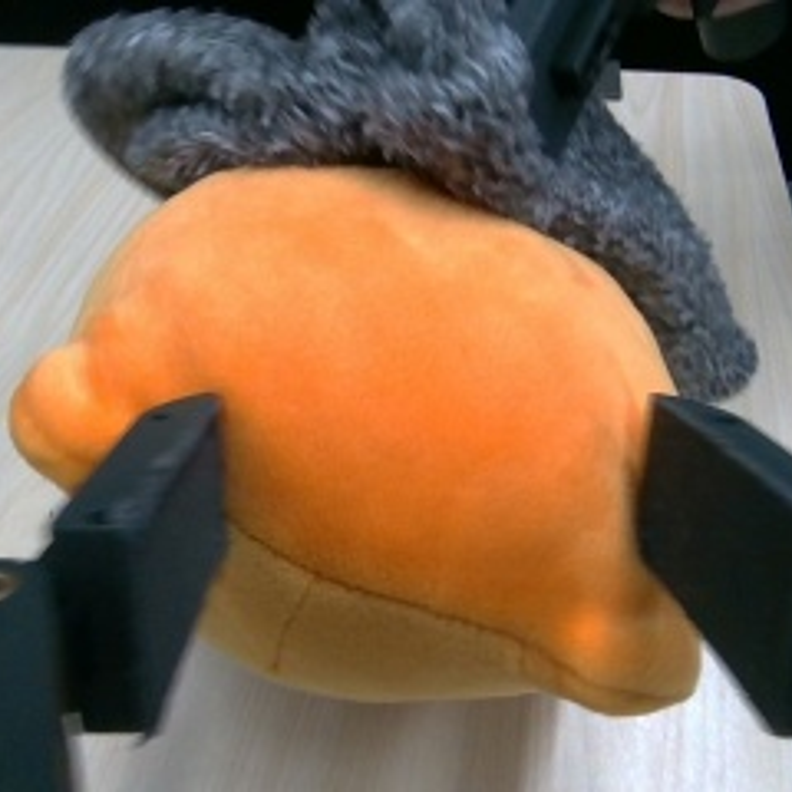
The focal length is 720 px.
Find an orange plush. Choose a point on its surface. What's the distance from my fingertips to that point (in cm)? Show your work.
Where the fingertips would meet: pixel (430, 443), depth ≈ 11.4 cm
Orange plush: pixel (424, 354), depth ≈ 9.4 cm
Forward = object depth − fingertip depth = 9.4 − 11.4 = -2.0 cm
Right of the fingertips ≈ -0.3 cm
Down from the fingertips ≈ -1.3 cm
Straight-line distance = √(forward² + right² + down²) = √((-2.0)² + (-0.3)² + (-1.3)²) = 2.4 cm
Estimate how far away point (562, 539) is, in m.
0.09
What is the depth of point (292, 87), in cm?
12.2
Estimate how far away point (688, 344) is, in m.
0.16
